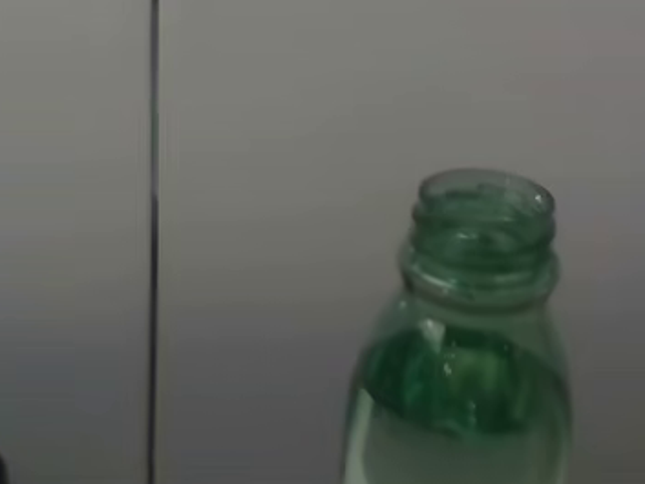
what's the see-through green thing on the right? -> it's a green bottle with no cap on and some clear liquid inside.
The bottle seen at 457,459 from the surface at 247,242, distance? I need it in cm. Round it. -> around 34 cm
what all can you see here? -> there's an open green bottle, a plain grey background with a dark vertical line, and a bit of something dark at the bottom left edge.
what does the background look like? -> it's a plain, dim grey surface split by a thin dark vertical line on the left.
